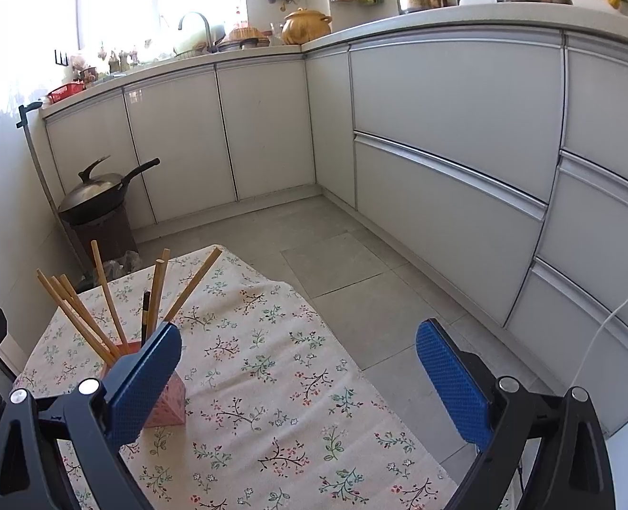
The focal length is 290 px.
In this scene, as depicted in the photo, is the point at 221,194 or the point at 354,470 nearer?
the point at 354,470

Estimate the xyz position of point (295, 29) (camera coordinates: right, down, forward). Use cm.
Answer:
(-6.8, -96.3, 98.1)

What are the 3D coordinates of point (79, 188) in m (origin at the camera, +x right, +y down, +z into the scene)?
(-0.853, -0.234, 0.792)

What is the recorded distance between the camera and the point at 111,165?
982 mm

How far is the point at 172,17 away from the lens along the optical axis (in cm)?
113.3

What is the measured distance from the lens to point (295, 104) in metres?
1.20

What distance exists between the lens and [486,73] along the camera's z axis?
0.42 metres

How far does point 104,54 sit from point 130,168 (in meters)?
0.91

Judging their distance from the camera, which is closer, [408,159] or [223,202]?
[408,159]

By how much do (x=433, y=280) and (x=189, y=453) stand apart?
826 mm

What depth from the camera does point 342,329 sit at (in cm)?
77.4

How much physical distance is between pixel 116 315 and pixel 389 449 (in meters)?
0.36

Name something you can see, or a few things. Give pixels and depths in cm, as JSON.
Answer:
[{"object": "pink basket", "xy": [169, 407], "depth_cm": 28.1}, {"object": "wooden sticks", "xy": [81, 314], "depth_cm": 26.9}]

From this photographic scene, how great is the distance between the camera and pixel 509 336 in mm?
612

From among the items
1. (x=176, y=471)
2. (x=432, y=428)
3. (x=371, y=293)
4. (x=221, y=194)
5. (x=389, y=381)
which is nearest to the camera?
(x=176, y=471)

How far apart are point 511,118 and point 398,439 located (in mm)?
562

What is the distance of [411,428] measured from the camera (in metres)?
0.52

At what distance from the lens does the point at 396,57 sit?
63.3 cm
